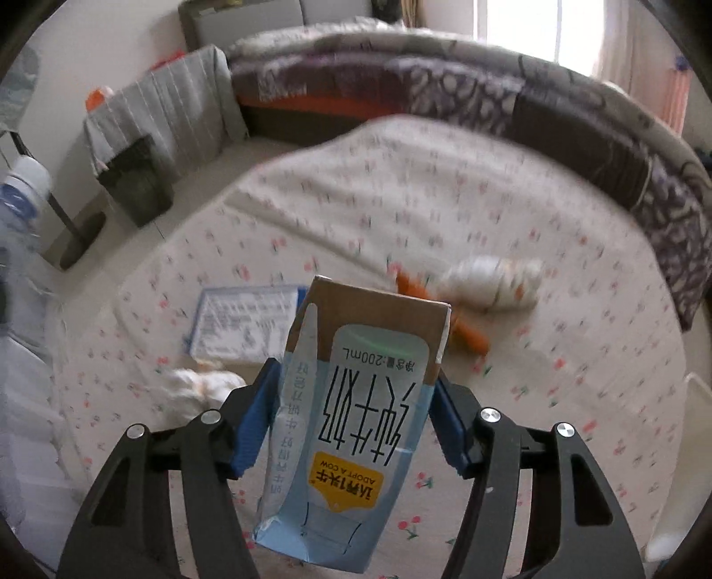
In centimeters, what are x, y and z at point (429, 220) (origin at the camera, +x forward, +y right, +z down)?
(24.5, 7.4, -7.0)

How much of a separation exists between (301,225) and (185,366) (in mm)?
165

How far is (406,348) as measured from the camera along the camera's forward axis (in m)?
0.088

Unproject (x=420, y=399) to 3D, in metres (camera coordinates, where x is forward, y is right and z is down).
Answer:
(0.083, 0.023, 0.034)

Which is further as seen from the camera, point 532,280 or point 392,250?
point 392,250

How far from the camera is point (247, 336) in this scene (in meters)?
0.178

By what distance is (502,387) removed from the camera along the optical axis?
0.517 feet

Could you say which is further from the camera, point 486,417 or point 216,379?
point 216,379

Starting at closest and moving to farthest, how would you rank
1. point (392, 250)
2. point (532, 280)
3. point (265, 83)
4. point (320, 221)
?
1. point (532, 280)
2. point (392, 250)
3. point (320, 221)
4. point (265, 83)

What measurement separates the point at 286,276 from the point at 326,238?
50 mm

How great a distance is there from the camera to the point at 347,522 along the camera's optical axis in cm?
7.2

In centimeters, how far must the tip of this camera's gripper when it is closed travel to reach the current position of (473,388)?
9.0

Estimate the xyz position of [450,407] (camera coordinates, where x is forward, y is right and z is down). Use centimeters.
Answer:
(8.4, 3.4, 3.8)

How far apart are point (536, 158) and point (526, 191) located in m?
0.132

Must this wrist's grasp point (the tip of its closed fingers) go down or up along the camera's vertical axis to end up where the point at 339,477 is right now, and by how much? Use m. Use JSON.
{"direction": "down", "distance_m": 0.025}

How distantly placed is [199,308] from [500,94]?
54.8 cm

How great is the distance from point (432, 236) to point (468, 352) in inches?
4.31

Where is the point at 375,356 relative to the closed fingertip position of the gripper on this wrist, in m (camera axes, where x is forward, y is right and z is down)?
(-0.041, 0.007, -0.016)

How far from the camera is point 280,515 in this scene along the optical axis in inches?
2.93

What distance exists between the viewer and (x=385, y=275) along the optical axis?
8.52 inches

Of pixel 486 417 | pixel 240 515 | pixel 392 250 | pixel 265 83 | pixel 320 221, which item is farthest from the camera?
pixel 265 83

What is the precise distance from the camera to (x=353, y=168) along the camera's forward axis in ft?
0.991

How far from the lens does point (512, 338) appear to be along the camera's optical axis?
0.174 metres

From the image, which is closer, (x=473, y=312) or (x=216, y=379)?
(x=216, y=379)

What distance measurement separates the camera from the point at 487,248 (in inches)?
8.72

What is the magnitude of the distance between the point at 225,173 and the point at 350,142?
752 mm

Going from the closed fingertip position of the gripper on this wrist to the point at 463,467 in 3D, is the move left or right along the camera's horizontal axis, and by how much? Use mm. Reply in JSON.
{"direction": "right", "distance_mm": 32}
